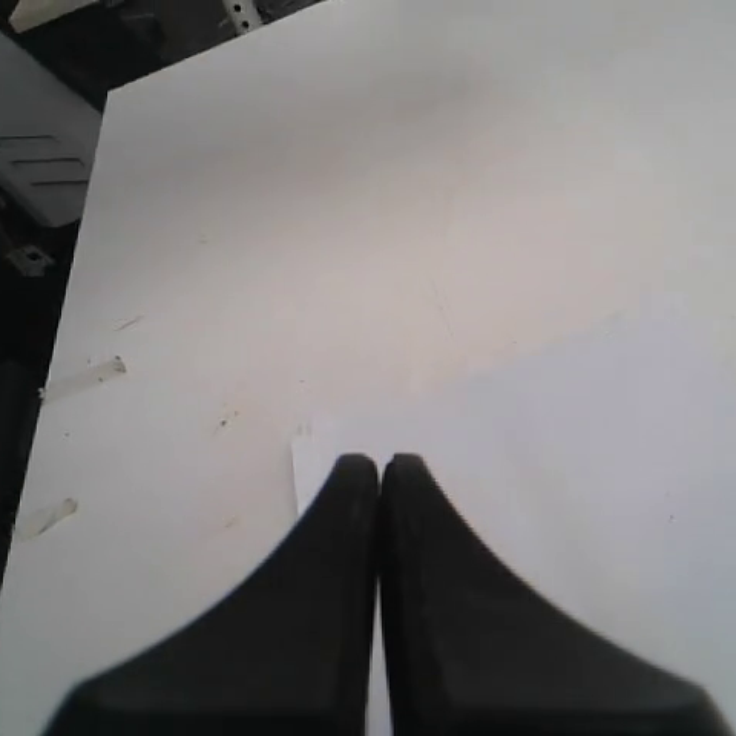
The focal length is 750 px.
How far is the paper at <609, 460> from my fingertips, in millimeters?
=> 257mm.
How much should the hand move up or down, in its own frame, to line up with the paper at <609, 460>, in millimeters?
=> 102mm down.
